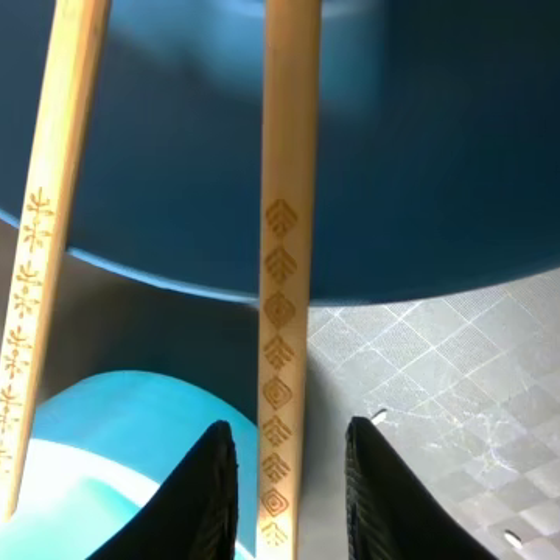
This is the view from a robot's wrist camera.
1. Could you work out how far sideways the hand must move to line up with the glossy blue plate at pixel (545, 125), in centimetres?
right by 4.3 centimetres
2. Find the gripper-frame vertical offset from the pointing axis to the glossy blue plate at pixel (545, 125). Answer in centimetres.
up by 6.0 centimetres
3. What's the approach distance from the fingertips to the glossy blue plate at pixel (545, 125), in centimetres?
1.2 centimetres
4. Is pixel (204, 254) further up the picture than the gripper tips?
yes
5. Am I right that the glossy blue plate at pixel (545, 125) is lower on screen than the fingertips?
no
